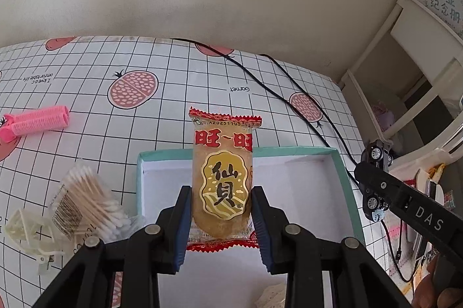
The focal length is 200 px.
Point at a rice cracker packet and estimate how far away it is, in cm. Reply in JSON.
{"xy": [221, 180], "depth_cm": 11.8}
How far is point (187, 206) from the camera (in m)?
0.10
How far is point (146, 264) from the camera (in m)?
0.06
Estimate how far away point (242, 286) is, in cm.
15.0
